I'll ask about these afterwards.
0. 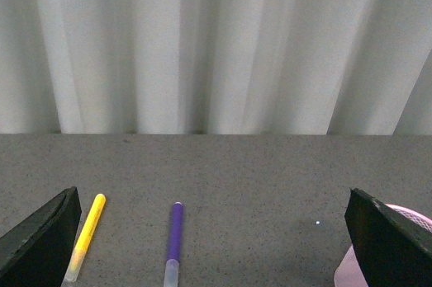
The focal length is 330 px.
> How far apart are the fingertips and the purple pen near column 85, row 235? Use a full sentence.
The separation between the fingertips and the purple pen near column 85, row 235 measures 350 mm.
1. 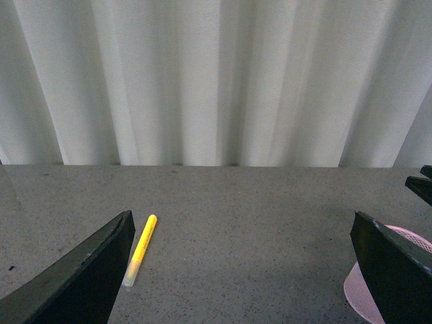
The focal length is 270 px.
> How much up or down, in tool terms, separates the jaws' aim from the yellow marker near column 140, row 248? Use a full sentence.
In the wrist camera image, the vertical offset of the yellow marker near column 140, row 248 from the gripper's pointing line is 246 mm down.
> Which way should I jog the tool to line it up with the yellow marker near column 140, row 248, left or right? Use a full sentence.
Compared with the jaws, the yellow marker near column 140, row 248 is off to the left.
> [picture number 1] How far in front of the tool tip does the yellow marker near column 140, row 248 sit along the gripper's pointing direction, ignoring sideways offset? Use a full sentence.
The forward offset of the yellow marker near column 140, row 248 from the gripper's fingertips along the gripper's pointing direction is 214 mm.
